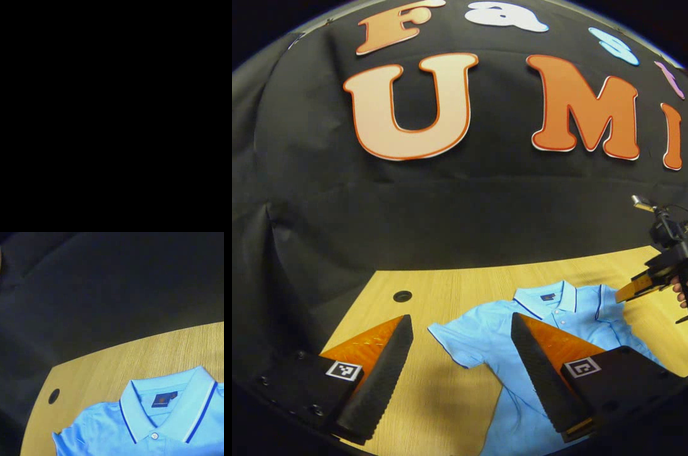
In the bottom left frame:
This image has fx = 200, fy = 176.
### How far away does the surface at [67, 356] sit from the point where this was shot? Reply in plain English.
From the lens, the surface at [67, 356] is about 60.5 cm away.

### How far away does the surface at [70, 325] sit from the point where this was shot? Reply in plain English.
From the lens, the surface at [70, 325] is about 46.2 cm away.

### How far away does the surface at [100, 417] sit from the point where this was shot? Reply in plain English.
From the lens, the surface at [100, 417] is about 32.8 cm away.

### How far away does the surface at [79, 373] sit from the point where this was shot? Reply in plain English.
From the lens, the surface at [79, 373] is about 53.1 cm away.

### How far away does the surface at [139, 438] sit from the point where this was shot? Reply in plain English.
From the lens, the surface at [139, 438] is about 24.4 cm away.

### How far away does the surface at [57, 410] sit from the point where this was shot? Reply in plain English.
From the lens, the surface at [57, 410] is about 47.7 cm away.

